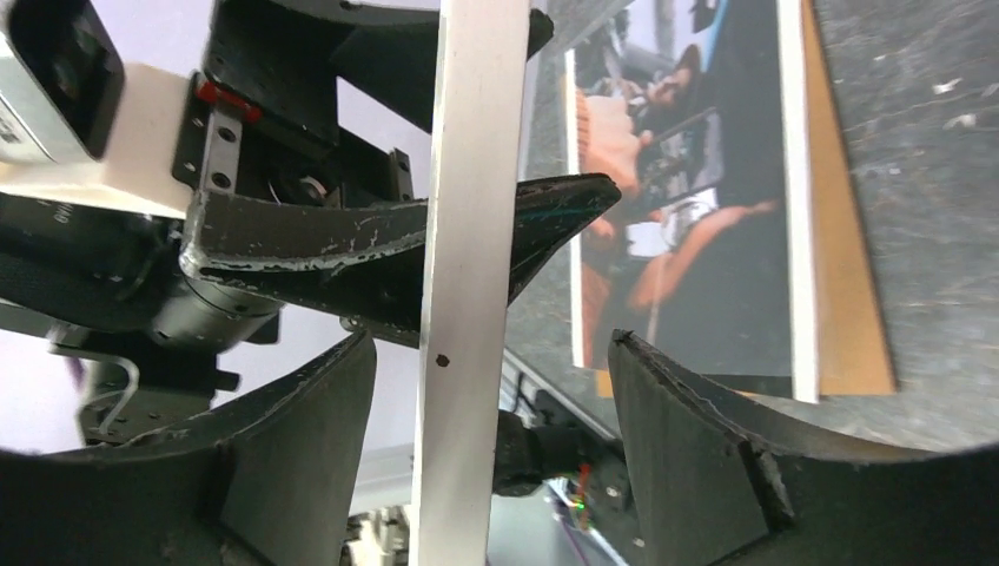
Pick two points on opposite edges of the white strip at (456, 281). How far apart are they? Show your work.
Physical size ~ 2.1 cm
Edge pixels: (425, 279), (506, 285)
Size in the image = sqrt((506 - 425)**2 + (285 - 279)**2) = 81 px
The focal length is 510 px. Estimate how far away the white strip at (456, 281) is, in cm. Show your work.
Distance from the camera = focal length * physical size / size in the image = 510 * 2.1 / 81 = 13.2 cm
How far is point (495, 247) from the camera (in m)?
0.130
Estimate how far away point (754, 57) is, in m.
0.413
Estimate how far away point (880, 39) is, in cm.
33.2
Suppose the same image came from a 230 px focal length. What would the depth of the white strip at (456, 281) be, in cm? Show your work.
Distance from the camera = focal length * physical size / size in the image = 230 * 2.1 / 81 = 6.0 cm
